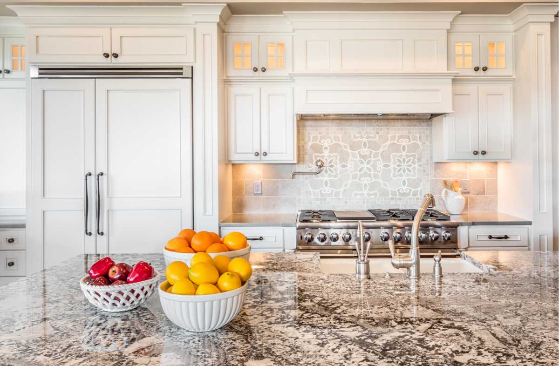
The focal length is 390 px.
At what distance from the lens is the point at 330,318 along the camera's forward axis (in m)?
1.02

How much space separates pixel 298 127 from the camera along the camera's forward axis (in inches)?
142

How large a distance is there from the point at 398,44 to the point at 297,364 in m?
2.96

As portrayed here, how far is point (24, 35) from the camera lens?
10.8 ft

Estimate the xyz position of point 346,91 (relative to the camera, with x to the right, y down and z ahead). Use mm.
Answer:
(536, -733, 3143)

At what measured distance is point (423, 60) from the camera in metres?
3.18

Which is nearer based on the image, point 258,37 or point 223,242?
point 223,242

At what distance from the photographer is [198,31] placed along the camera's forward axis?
2996 mm

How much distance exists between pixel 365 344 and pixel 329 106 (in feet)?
8.12

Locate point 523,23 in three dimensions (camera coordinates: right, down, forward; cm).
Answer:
(194, -127, 312)

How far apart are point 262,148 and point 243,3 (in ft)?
3.65

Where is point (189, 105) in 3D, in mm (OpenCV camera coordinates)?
(-683, -591, 2988)

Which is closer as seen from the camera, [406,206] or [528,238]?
[528,238]

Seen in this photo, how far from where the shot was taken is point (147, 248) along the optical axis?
9.84 feet

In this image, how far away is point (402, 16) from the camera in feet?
10.3

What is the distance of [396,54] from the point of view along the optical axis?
3.18 meters

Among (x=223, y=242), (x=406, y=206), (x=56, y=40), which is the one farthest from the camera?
(x=406, y=206)

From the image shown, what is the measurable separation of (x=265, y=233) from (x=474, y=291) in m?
1.91

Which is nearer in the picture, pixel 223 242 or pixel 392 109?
pixel 223 242

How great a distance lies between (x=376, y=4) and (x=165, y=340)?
2.90 metres

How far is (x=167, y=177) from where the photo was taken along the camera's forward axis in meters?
3.00

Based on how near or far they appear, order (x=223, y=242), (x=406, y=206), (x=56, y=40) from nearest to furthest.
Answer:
(x=223, y=242), (x=56, y=40), (x=406, y=206)

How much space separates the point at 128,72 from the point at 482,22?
288 centimetres
